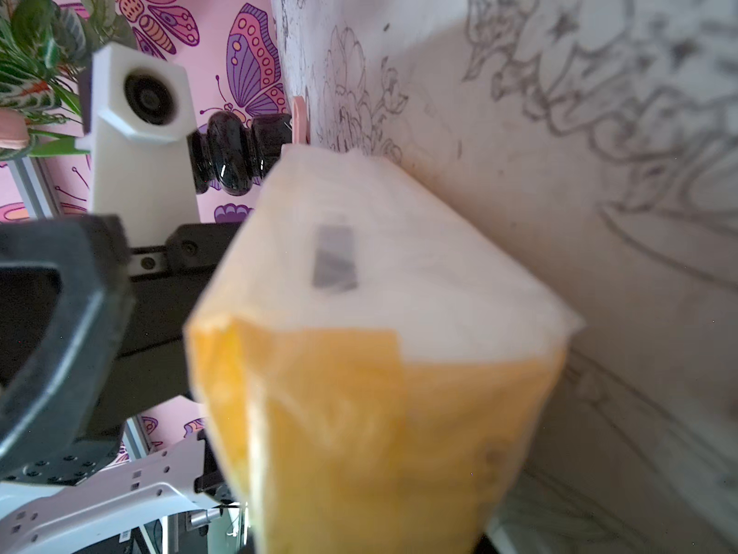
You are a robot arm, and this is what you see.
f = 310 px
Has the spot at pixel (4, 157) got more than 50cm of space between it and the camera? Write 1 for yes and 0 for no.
0
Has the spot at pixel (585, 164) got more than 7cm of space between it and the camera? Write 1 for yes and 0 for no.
0
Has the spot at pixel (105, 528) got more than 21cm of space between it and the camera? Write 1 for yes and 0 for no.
1
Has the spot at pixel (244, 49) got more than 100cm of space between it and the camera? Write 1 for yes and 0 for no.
0
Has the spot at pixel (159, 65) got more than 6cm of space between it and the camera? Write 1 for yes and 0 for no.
1
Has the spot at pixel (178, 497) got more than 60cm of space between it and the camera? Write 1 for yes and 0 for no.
0
